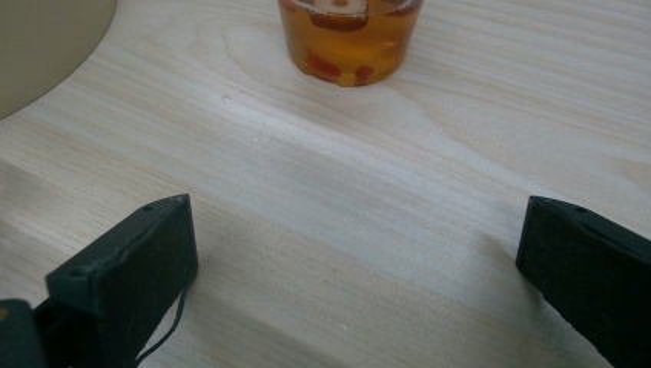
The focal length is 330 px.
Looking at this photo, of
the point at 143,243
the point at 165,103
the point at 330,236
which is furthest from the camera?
the point at 165,103

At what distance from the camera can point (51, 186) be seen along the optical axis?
109 millimetres

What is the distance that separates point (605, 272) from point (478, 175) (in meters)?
0.05

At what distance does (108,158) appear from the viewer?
0.11 meters

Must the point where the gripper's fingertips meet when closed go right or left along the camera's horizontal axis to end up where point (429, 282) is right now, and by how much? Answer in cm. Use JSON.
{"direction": "right", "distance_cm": 2.1}

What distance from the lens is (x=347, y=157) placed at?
4.47 inches

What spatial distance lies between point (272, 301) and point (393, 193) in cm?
4.9

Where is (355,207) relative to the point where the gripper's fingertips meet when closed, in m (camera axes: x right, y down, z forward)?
(0.001, 0.001, -0.007)

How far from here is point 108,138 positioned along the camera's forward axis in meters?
0.12

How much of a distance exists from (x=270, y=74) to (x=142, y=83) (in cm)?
5.1

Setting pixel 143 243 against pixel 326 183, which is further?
pixel 326 183

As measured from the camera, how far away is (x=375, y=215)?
0.340 feet

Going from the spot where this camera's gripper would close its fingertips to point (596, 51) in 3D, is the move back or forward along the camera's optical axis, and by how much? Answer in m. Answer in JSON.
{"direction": "forward", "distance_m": 0.024}

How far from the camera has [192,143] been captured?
4.59 inches

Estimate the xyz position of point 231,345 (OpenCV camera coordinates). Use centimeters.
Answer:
(-2.5, 4.3, 8.7)

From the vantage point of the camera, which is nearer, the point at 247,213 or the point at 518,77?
the point at 247,213

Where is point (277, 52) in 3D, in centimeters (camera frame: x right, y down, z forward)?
(-2.0, -5.4, 13.7)

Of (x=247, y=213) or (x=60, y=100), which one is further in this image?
(x=60, y=100)

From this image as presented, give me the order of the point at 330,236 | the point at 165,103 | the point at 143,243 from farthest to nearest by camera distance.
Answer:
1. the point at 165,103
2. the point at 330,236
3. the point at 143,243

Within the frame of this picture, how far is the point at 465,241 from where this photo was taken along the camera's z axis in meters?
0.10

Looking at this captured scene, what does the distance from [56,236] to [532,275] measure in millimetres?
137

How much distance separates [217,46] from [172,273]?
0.10 meters

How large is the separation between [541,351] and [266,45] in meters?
0.14

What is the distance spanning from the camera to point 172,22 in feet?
0.48

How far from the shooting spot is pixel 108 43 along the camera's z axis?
14.1cm

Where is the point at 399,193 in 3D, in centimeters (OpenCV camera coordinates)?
(2.4, 0.3, 10.7)

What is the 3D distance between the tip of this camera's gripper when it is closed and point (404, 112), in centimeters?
4.0
